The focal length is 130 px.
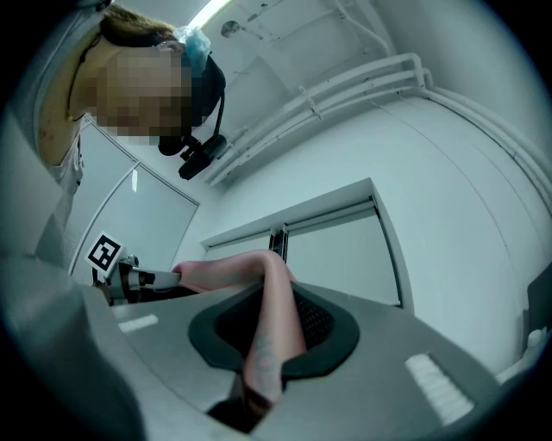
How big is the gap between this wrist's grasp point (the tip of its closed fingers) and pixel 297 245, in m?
0.874

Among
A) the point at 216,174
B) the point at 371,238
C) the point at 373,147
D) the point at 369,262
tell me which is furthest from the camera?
the point at 216,174

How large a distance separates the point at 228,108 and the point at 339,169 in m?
2.262

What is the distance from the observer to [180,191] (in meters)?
1.705

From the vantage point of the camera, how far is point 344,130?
1.048 meters

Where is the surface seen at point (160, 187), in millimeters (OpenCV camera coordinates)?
(-1715, -459, 1480)

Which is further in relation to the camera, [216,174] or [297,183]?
[216,174]

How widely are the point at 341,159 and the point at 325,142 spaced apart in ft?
1.348

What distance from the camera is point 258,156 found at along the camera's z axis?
6.397ft

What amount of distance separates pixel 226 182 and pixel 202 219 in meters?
0.960

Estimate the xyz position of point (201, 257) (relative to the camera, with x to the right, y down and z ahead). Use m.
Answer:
(-1.130, 0.561, 1.693)

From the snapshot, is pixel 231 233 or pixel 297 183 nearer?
pixel 297 183

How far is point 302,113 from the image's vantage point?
44.90 inches

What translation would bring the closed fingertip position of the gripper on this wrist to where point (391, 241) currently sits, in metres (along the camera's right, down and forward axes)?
(0.597, 0.067, 0.446)

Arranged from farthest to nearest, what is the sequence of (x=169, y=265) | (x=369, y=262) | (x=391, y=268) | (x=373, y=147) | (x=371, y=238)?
(x=169, y=265)
(x=373, y=147)
(x=371, y=238)
(x=369, y=262)
(x=391, y=268)

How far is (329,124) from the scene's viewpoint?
1.292 metres

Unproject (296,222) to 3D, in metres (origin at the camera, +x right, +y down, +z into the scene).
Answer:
(0.142, 0.031, 1.046)

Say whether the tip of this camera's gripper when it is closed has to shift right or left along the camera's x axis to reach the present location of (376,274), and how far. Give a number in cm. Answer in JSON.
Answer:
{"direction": "right", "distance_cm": 51.2}

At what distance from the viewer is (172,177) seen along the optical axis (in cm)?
163.1

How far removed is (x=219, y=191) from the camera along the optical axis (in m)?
2.268

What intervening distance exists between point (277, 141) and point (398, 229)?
70.39 inches

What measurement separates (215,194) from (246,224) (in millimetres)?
1398

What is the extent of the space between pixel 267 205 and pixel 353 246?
29.14 inches

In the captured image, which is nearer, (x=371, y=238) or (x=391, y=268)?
(x=391, y=268)

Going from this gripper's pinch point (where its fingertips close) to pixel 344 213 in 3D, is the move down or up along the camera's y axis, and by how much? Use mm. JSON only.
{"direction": "up", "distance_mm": 91}

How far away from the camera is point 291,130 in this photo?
1.306 metres

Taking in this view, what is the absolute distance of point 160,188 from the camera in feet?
4.846
